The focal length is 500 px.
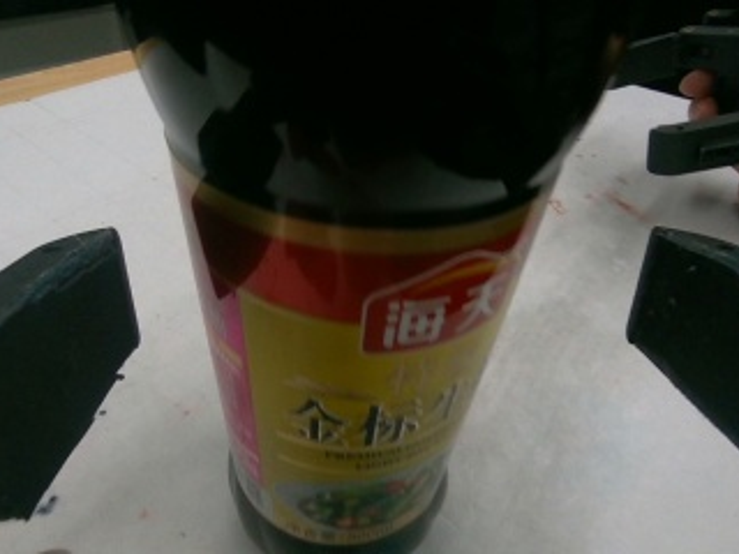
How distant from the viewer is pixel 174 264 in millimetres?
236

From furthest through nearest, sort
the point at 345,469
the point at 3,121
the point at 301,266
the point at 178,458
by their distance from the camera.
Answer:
the point at 3,121, the point at 178,458, the point at 345,469, the point at 301,266

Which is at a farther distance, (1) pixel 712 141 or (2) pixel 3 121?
(2) pixel 3 121

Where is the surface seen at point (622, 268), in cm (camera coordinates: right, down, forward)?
(13.2, -0.4, 26.2)

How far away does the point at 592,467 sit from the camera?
0.578 ft

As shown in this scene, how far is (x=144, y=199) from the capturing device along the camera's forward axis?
0.272 m

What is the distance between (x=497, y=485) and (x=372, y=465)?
0.294 feet

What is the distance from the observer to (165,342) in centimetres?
20.2

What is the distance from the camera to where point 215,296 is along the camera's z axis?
83 mm

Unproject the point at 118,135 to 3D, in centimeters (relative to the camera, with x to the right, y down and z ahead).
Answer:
(-16.6, -9.4, 32.5)

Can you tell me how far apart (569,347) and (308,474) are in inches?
6.08

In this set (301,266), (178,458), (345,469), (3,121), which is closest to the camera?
(301,266)

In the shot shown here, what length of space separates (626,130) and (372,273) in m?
0.409

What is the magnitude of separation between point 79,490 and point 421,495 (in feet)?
0.373

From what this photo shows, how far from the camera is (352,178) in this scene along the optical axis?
0.196 ft

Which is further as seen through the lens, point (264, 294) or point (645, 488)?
point (645, 488)

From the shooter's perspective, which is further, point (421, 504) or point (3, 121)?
point (3, 121)

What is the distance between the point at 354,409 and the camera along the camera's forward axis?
0.283ft

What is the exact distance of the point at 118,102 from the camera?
0.365m

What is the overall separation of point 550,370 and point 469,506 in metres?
0.072

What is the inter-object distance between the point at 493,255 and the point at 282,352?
0.036 m

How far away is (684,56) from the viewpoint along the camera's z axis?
271mm

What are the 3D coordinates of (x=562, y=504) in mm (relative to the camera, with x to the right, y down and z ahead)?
(64, 76, 166)
